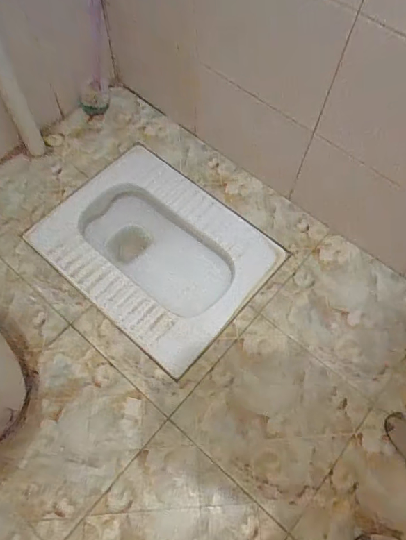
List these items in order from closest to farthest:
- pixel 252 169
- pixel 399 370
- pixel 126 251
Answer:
pixel 399 370, pixel 252 169, pixel 126 251

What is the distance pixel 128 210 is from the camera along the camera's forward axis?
112.5 cm

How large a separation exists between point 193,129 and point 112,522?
0.951 metres

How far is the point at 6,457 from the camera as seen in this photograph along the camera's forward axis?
78.3 centimetres

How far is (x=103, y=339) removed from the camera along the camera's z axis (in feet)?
2.879

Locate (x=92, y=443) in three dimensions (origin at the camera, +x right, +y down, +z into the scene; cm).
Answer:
(-21.9, 34.4, 79.4)

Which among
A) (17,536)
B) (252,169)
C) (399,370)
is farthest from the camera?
(252,169)

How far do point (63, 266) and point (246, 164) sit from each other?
1.725ft

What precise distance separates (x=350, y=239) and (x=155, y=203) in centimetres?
51.7

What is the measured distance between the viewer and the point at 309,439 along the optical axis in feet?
2.598

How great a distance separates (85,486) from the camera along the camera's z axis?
762 millimetres

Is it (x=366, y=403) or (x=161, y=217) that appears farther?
(x=161, y=217)

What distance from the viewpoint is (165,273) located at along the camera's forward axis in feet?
3.415

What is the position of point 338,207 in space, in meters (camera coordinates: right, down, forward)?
(0.334, -0.154, 0.988)

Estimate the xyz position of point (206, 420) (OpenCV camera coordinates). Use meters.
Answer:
(0.008, 0.306, 0.811)

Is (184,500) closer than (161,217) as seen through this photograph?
Yes

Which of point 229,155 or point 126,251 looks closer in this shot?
point 229,155

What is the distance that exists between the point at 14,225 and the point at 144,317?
1.376 ft

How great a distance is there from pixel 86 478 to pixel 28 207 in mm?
661

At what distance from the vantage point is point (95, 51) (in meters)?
1.095

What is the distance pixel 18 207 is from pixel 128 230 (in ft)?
0.966

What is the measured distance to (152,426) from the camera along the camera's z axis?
2.645 ft

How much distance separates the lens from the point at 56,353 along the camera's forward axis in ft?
2.833
